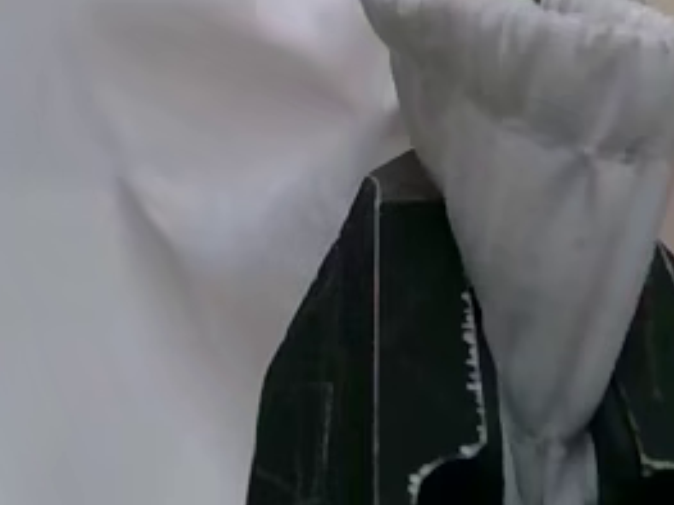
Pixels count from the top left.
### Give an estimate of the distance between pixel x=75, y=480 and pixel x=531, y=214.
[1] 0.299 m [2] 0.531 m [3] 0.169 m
[3]

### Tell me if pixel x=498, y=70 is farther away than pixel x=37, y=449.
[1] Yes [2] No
[2]

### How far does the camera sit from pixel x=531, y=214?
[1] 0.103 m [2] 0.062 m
[2]

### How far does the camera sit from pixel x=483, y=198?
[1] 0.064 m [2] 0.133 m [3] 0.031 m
[1]

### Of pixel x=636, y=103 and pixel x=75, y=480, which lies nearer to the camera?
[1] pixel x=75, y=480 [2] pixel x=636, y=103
[2]

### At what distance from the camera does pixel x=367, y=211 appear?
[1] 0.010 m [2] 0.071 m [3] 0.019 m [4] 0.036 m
[2]

